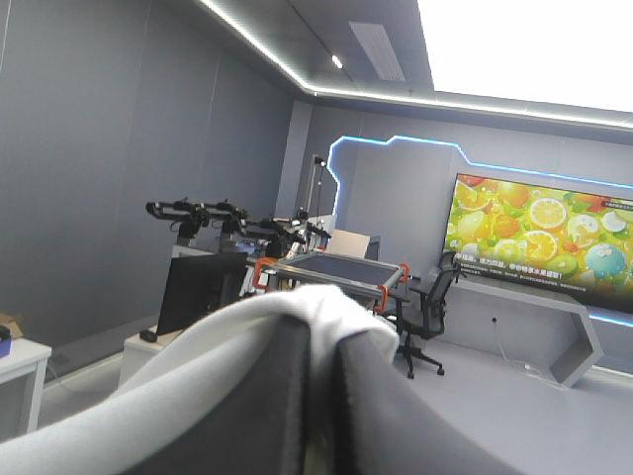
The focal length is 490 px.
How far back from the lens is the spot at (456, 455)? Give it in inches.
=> 2.5
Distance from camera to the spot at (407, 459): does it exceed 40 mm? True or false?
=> true
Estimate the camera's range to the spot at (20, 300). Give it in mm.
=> 2636
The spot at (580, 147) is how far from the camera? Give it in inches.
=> 230.8
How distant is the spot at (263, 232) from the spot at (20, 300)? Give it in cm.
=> 141.8
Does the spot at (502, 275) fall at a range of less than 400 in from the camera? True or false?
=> true
